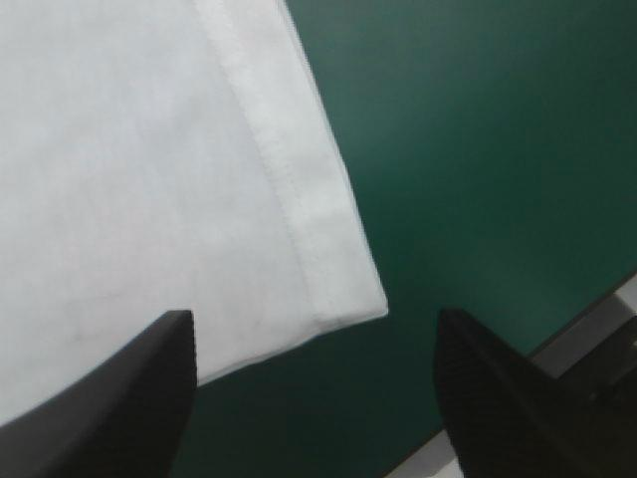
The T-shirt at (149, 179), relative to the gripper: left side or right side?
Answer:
Left.
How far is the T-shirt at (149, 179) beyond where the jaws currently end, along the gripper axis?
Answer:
4.7 cm.
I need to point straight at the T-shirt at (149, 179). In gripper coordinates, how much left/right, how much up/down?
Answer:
Left by 5.3 cm / up by 2.8 cm.
